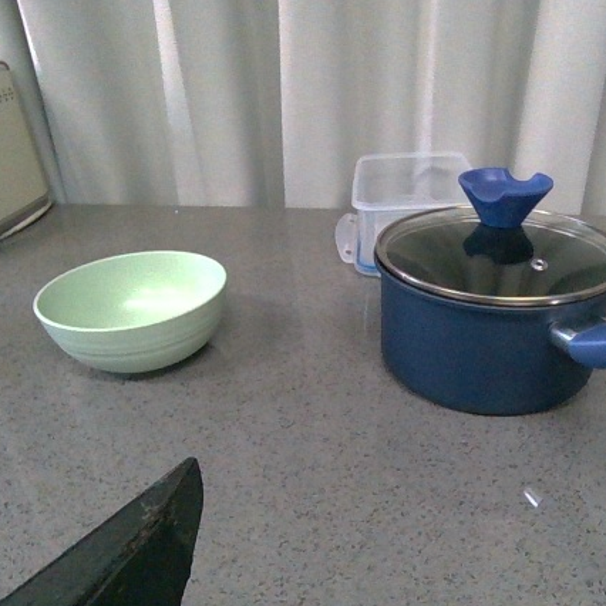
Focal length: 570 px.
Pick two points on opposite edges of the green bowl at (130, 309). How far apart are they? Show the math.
Physical size ≈ 12.6 cm
Edges: (34, 312), (221, 312)
Size in pixels = 221 - 34 = 187 px
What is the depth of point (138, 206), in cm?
76.6
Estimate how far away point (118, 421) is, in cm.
37.3
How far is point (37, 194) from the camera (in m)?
0.733
